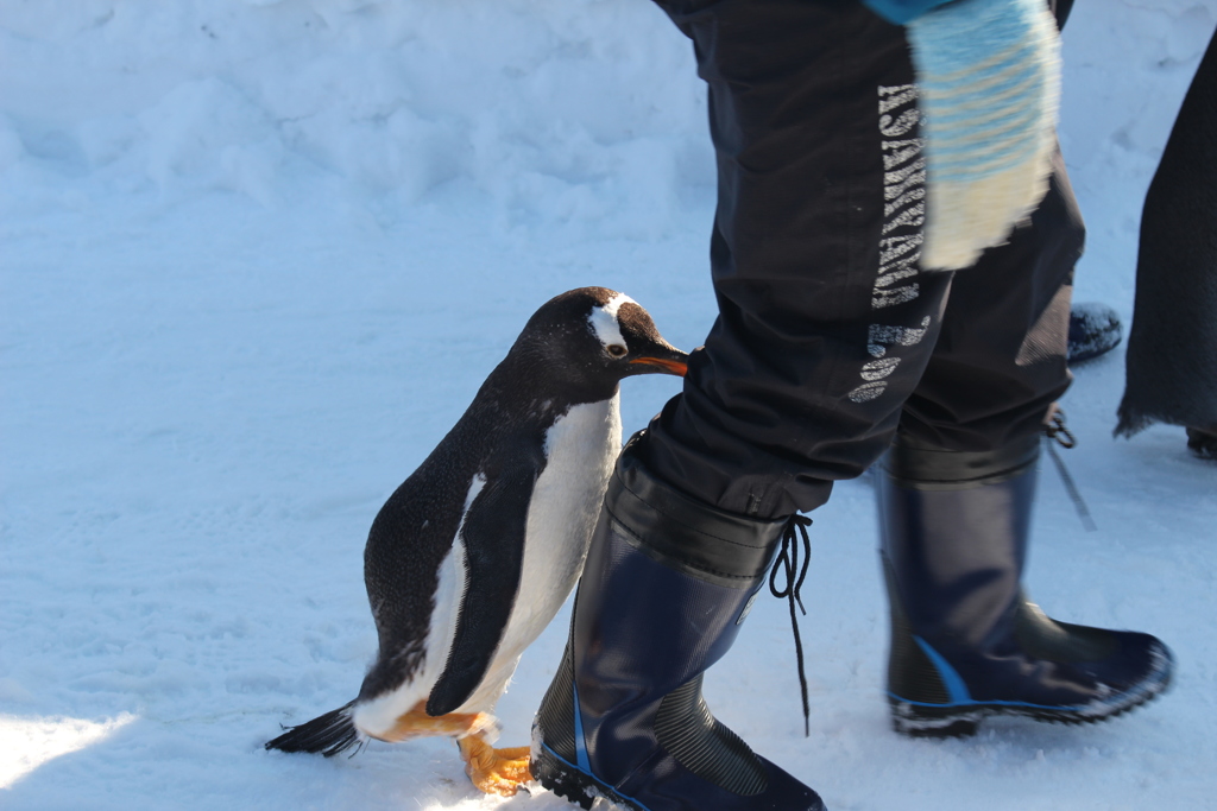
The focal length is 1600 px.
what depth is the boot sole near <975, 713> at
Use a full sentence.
Relative to the camera, the boot sole near <975, 713> sits at a depth of 1.680 metres.

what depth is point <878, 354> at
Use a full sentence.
Relative to the camera, point <878, 354> sits at a depth of 1.407 metres.

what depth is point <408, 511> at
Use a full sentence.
Relative to the camera, point <408, 511> sits at a depth of 1.666 metres.

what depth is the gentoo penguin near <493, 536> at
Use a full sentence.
Relative to the camera, the gentoo penguin near <493, 536> sits at a depth of 1.626 metres.

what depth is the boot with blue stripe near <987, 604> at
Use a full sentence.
Relative to the camera, the boot with blue stripe near <987, 604> sits at a depth of 1.644 metres.

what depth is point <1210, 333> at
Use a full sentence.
Relative to the camera, point <1210, 333> sits at a depth of 2.149 metres.

